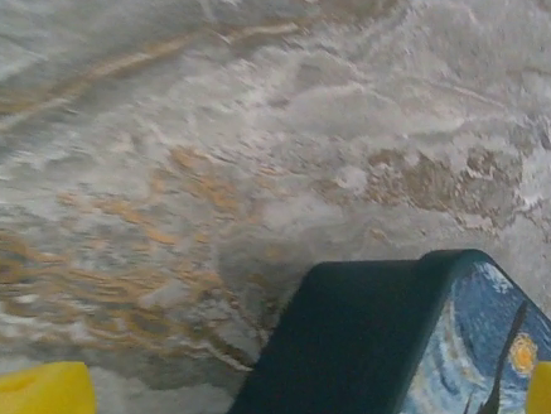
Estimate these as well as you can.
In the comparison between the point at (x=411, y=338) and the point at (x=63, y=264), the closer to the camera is the point at (x=411, y=338).
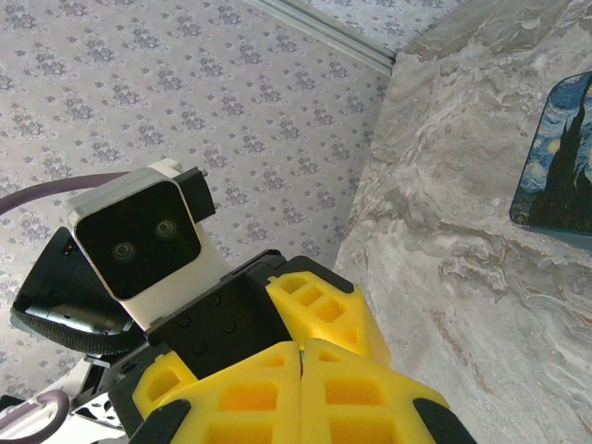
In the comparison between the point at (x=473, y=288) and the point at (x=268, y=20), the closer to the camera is the point at (x=473, y=288).
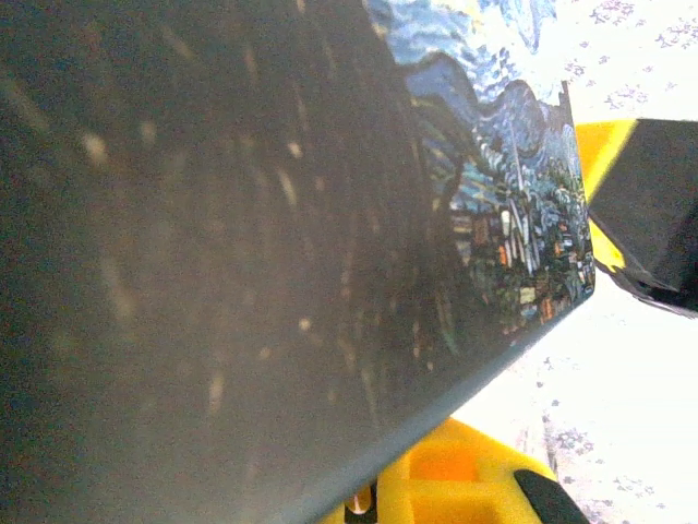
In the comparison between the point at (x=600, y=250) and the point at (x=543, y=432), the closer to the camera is the point at (x=600, y=250).
